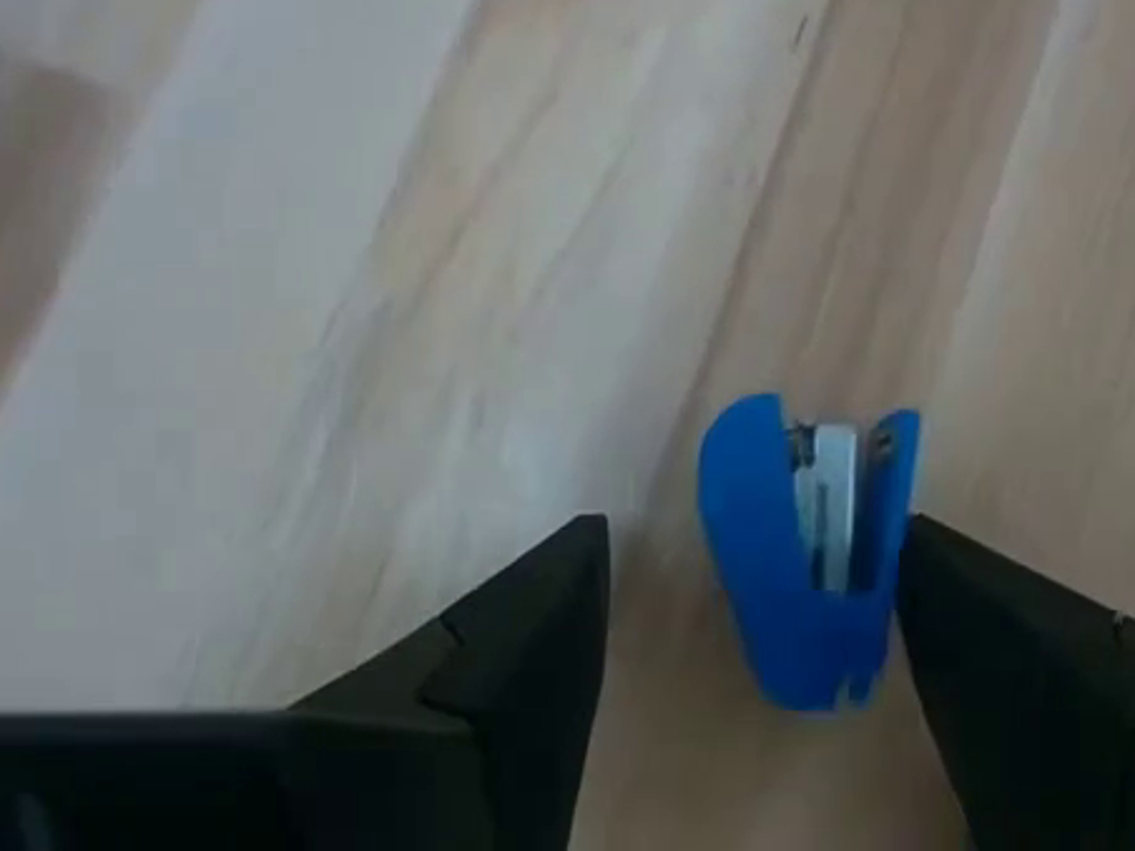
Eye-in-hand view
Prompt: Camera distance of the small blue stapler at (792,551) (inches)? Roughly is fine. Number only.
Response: 4

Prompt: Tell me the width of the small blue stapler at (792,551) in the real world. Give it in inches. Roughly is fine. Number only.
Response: 1

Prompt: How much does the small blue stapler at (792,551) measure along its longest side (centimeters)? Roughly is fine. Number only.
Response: 3

